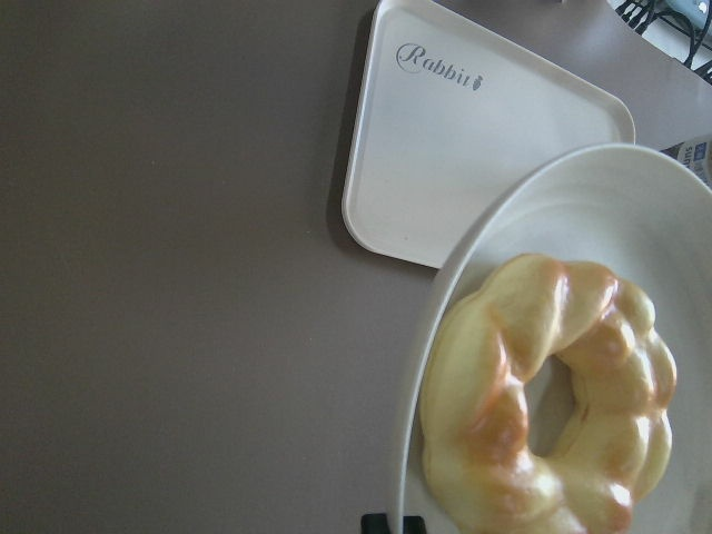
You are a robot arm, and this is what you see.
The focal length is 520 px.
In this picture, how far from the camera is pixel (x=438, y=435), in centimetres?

15.8 centimetres

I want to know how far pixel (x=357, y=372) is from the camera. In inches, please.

15.0 inches

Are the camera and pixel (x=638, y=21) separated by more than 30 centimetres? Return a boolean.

True

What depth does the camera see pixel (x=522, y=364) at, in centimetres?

16.2 centimetres

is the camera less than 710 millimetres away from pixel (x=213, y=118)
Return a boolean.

True

